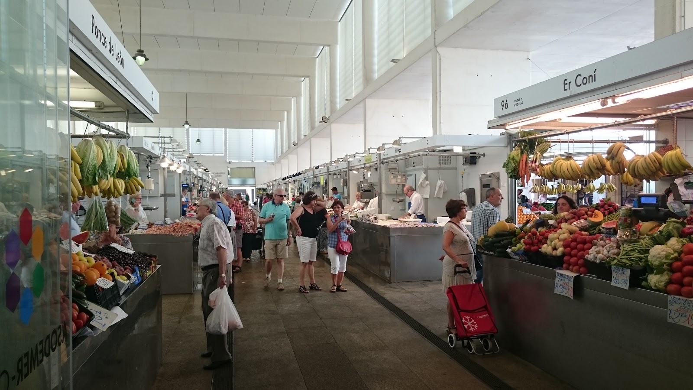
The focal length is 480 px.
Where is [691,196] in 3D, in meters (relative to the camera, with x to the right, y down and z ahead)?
(5.54, 0.02, 7.67)

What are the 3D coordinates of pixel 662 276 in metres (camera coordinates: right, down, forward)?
(2.24, 0.57, 3.38)

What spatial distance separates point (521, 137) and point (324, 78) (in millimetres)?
13620

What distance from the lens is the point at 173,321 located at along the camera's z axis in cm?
630

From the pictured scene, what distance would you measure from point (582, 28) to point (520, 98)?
3.61 metres

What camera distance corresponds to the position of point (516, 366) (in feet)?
15.3

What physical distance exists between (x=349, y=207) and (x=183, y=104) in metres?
14.0

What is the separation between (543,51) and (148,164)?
8536 mm

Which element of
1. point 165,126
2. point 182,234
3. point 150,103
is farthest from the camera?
point 165,126

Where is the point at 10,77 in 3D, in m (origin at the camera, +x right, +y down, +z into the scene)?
(-0.88, -0.31, 1.25)

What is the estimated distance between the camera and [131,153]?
4.46 m

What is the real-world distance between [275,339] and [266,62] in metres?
13.8

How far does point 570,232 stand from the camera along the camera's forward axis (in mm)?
4730

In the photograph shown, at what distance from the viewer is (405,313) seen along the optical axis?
21.7 feet

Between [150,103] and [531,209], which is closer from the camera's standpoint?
[150,103]

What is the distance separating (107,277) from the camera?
10.5 feet

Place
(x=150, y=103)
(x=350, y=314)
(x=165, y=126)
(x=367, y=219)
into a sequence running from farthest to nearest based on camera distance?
(x=165, y=126) > (x=367, y=219) > (x=350, y=314) > (x=150, y=103)

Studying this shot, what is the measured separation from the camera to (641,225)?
422 centimetres

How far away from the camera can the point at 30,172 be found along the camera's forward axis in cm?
135

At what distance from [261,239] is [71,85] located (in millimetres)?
9358

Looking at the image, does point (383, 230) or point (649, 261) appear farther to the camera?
point (383, 230)

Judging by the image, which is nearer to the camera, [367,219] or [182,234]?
[182,234]

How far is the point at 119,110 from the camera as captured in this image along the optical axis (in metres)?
4.28
